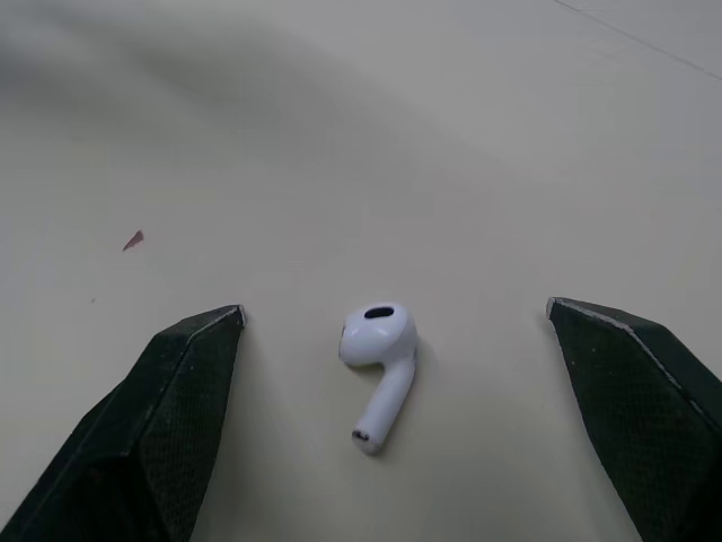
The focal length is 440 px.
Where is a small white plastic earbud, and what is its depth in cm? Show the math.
Position in the image: (379, 332)
Edges: (377, 304), (377, 452)
Size in the image = 452 - 304 = 148 px
Actual size ≈ 3.4 cm
Depth = focal length × actual size / size in the image = 440 × 3.4 / 148 = 10.1 cm
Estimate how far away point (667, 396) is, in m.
0.063
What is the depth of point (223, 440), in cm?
9.6
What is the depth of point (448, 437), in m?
0.099
